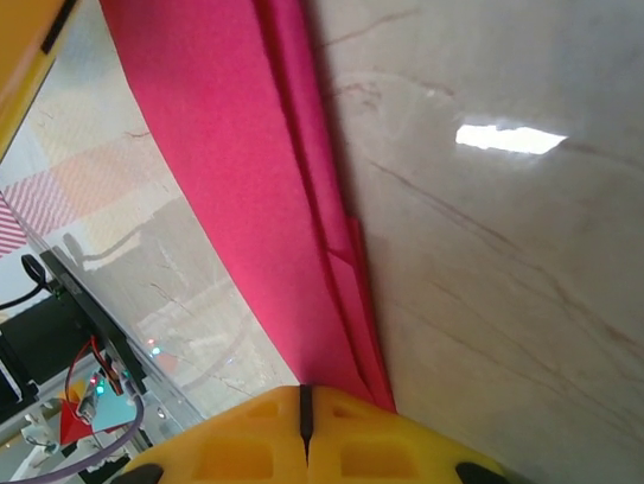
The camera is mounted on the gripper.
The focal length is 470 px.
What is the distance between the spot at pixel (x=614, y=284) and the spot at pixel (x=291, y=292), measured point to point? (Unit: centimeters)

Approx. 5.0 cm.

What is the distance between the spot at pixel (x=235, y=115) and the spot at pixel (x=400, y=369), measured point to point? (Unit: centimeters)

Approx. 4.3 cm.

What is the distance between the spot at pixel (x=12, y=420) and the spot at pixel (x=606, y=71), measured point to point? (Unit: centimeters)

Approx. 43.4 cm.

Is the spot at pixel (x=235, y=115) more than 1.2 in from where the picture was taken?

Yes.

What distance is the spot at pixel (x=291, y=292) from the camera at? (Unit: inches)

Approx. 3.1 in.

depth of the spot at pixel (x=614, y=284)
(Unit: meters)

Approx. 0.038 m.

